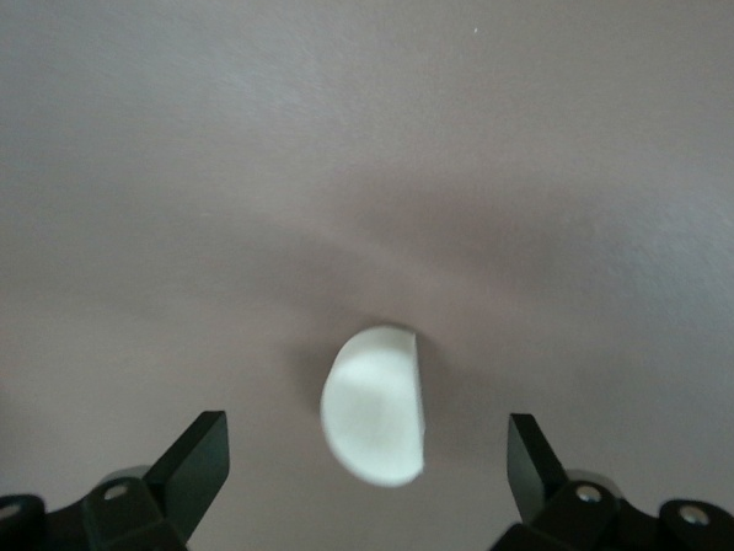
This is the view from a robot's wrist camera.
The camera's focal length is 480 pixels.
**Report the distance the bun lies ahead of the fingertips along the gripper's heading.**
0.033 meters.

